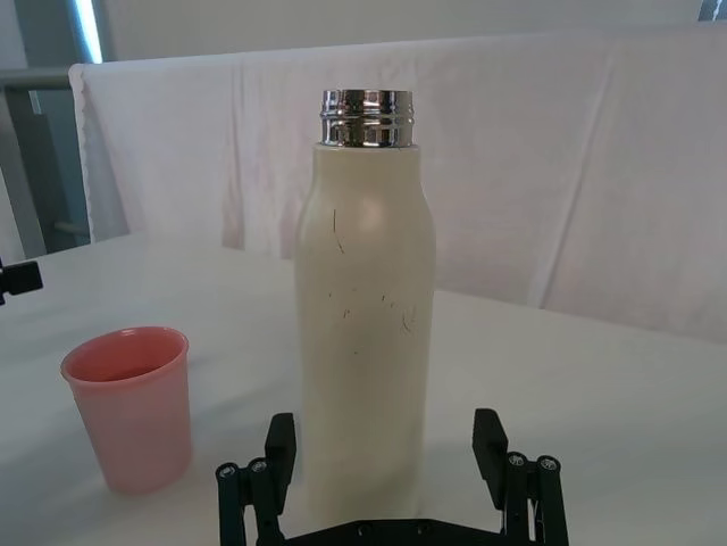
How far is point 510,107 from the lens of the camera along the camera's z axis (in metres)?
0.534

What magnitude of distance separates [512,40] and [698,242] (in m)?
0.307

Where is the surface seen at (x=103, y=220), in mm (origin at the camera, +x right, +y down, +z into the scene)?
(-564, -128, 950)

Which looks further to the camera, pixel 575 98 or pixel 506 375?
pixel 575 98

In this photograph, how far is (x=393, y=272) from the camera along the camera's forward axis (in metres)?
0.183

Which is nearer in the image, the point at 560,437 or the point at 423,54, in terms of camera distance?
the point at 560,437

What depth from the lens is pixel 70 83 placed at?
0.901 metres

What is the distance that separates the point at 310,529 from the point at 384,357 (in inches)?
4.82

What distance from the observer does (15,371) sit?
39.6cm

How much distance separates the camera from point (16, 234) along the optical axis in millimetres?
1166

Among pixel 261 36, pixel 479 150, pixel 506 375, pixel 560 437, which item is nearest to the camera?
pixel 560 437

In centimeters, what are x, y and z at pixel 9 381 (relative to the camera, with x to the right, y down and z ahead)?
(-30.7, 8.7, 38.0)

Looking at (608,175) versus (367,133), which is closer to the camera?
(367,133)

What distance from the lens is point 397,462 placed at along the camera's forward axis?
21.2cm

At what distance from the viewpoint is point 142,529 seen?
0.799 ft

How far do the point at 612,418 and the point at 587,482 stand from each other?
8.1cm

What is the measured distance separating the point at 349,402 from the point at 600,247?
445 millimetres

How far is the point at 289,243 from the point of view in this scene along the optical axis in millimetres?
765

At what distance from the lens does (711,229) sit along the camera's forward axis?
1.556 ft

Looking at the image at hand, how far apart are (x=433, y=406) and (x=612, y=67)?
40.9 centimetres

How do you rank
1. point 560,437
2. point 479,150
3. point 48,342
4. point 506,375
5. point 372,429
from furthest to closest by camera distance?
point 479,150 > point 48,342 > point 506,375 > point 560,437 > point 372,429

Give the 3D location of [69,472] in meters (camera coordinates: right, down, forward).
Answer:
(-0.190, 0.123, 0.283)

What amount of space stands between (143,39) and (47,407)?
1.171m
